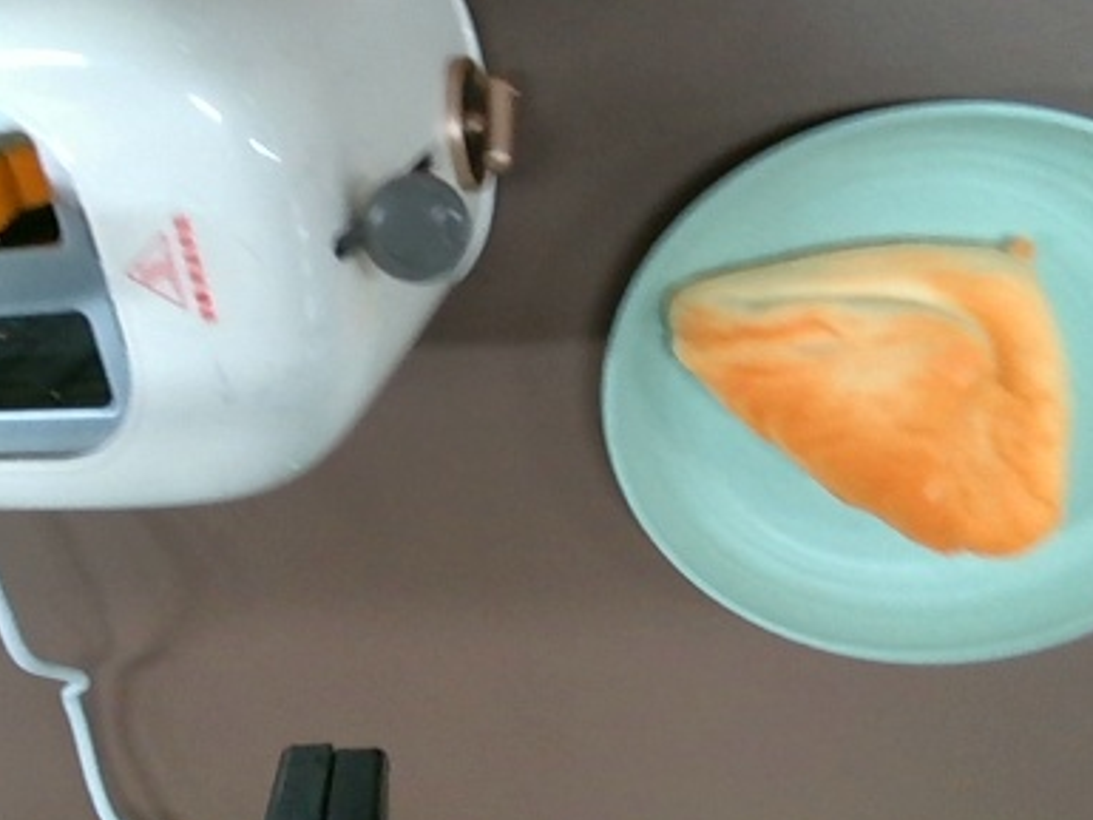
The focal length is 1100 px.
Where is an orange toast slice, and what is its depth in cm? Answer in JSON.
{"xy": [901, 364], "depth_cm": 31.9}
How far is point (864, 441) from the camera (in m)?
0.332
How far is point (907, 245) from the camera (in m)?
0.337
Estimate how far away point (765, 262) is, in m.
0.358
